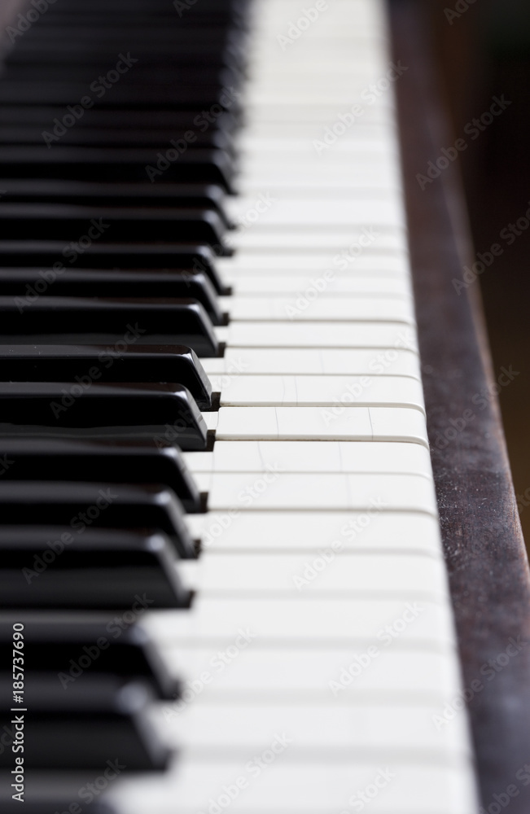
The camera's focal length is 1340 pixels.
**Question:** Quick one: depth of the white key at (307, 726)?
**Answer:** About 22.2 centimeters

